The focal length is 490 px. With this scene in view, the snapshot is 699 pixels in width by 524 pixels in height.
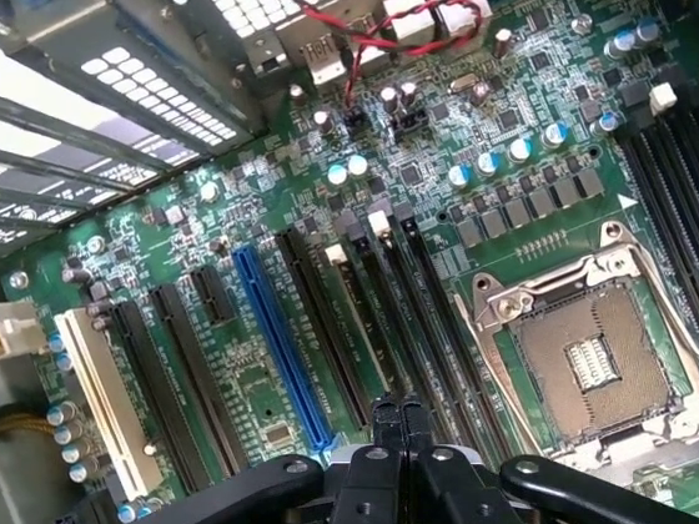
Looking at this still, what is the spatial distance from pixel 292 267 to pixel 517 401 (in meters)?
0.11

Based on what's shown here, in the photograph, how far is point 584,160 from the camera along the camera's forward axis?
0.20 metres

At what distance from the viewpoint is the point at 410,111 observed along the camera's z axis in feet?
0.68

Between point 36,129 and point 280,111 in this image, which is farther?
point 280,111

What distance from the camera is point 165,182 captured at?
222mm

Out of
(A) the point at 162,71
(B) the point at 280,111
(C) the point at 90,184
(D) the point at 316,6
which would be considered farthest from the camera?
(B) the point at 280,111

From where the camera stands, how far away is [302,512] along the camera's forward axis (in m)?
0.10

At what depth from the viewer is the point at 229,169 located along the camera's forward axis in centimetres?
21.8

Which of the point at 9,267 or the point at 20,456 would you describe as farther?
the point at 9,267

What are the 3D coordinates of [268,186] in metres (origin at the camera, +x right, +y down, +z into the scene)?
(-0.035, -0.033, 0.216)

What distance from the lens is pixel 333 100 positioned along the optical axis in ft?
0.69

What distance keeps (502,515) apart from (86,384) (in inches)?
7.42

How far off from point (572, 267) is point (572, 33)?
9.6 centimetres

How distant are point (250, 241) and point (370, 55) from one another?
9.1 cm

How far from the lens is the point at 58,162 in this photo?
0.17 m

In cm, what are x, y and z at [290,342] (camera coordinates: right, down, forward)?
(-2.5, 3.4, 20.7)

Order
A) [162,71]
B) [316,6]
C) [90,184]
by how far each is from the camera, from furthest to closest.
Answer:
[90,184] → [316,6] → [162,71]

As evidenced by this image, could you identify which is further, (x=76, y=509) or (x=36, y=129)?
(x=76, y=509)

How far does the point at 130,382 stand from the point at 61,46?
15.4 centimetres

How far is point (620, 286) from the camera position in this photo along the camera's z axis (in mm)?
195

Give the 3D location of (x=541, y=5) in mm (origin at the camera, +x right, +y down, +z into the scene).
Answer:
(79, -106, 203)

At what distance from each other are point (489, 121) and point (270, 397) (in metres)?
0.15

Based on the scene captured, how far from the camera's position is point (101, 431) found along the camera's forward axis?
0.21 meters
